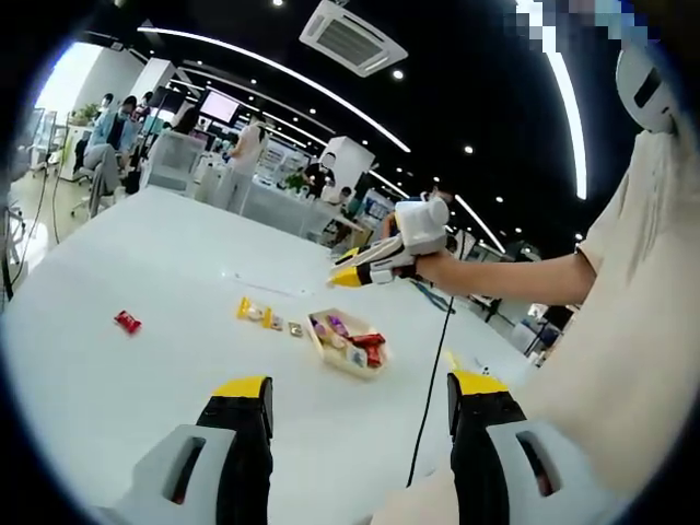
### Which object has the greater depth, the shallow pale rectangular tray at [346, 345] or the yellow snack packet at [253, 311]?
The shallow pale rectangular tray.

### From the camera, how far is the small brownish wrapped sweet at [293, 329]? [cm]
46.5 centimeters.

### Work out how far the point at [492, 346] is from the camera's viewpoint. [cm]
115.3 centimeters.

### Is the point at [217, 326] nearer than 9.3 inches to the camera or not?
No.

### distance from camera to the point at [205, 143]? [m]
1.435 meters.

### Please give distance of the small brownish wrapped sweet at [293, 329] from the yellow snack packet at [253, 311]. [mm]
95 millimeters.

